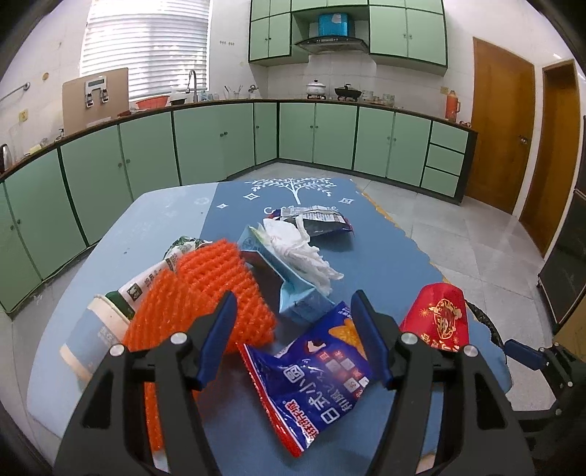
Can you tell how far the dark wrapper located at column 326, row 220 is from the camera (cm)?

31.6 cm

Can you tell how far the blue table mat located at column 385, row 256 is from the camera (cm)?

29.3 cm

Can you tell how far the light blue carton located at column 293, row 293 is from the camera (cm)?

17.8 cm

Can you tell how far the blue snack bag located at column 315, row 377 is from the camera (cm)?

12.3 cm

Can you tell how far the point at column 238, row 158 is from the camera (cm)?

207.2 cm

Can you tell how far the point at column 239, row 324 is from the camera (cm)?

15.7 cm

